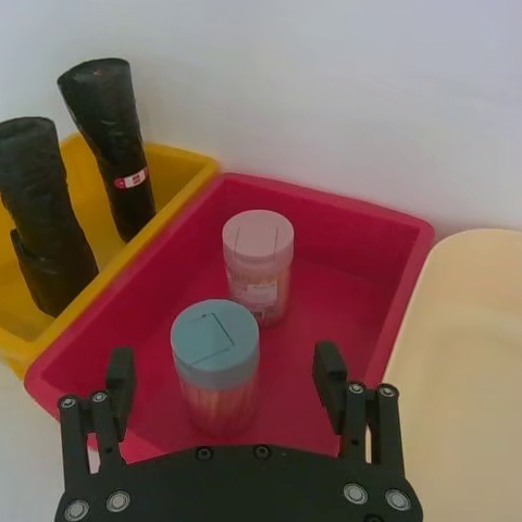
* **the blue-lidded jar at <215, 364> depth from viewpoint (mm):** 222
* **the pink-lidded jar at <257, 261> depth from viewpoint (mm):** 284
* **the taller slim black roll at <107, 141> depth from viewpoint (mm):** 339
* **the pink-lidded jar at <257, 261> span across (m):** 0.045
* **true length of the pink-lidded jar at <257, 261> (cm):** 8.0
